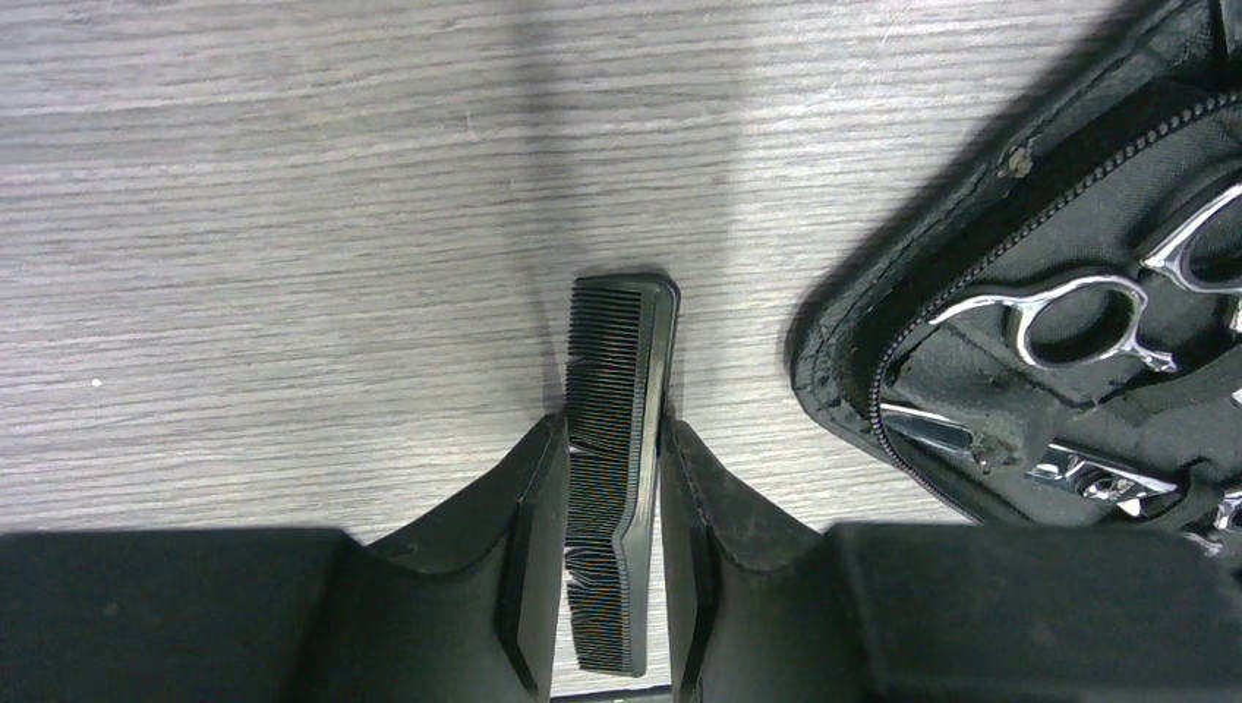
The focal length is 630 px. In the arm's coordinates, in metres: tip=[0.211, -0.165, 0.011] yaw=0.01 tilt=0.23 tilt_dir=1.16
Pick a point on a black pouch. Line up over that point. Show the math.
Black pouch: pixel (1049, 435)
Spot straight below the gripper: (607, 430)
Offset right in the picture ≈ 0.106 m
Offset up in the picture ≈ -0.001 m
Picture right, in the arm's axes = (cos(yaw), sin(yaw)) = (cos(0.01), sin(0.01)) = (1.000, 0.010)
Picture up, in the arm's axes = (-sin(yaw), cos(yaw)) = (-0.010, 1.000)
Move = offset right · picture right + offset up · picture up = 0.106 · (1.000, 0.010) + (-0.001) · (-0.010, 1.000) = (0.106, 0.000) m
Target = tip + move = (0.211, -0.165) + (0.106, 0.000) = (0.317, -0.165) m
Length of the move = √(0.106² + 0.000²) = 0.106 m
Lined up already (within 0.02 m)? 0.106 ≥ 0.02, so no
